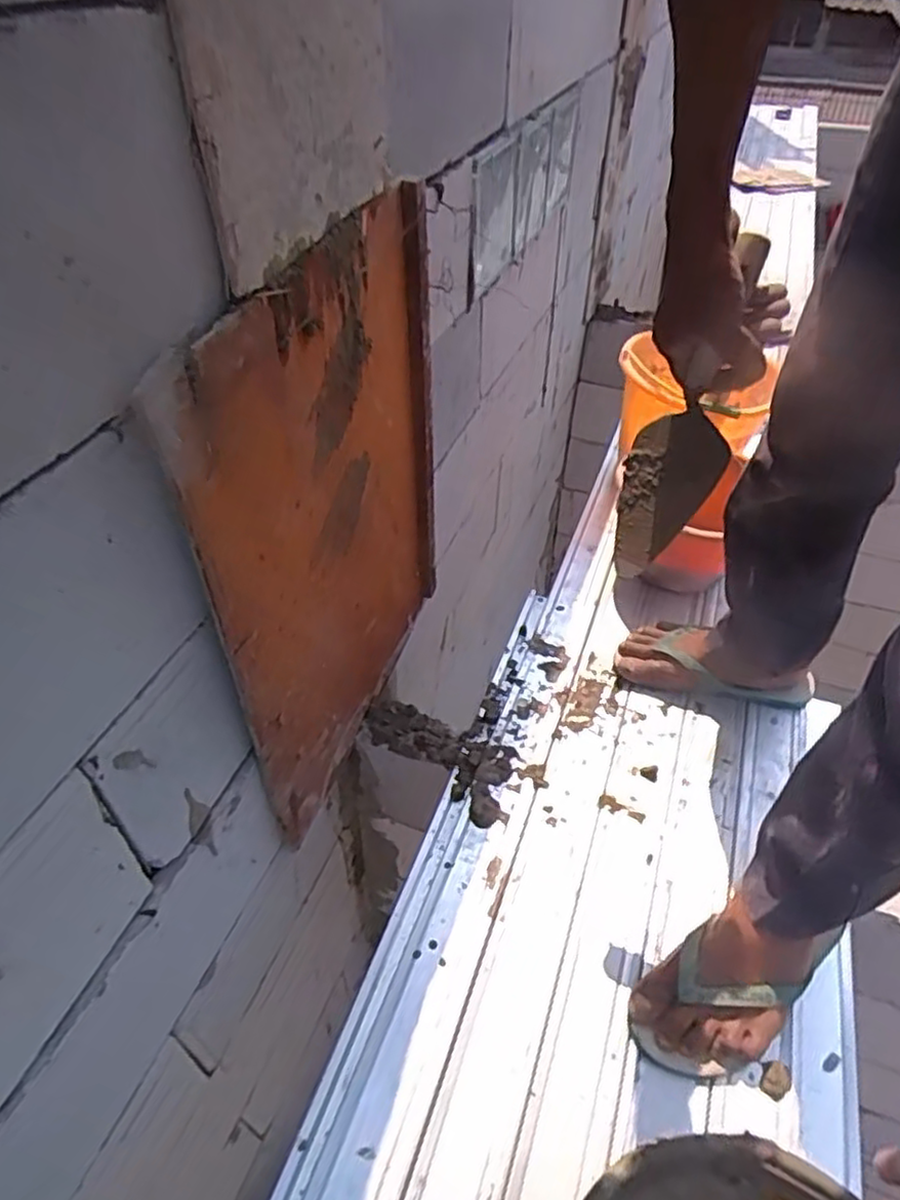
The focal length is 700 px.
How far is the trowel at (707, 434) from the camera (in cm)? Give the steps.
Edge pixels: (764, 236), (621, 576)
Physical size ≈ 31.8 cm
Apparent size = √((764 - 621)² + (576 - 236)²) = 369 px
Depth = focal length · physical size / apparent size = 700 · 31.8 / 369 = 60.3 cm
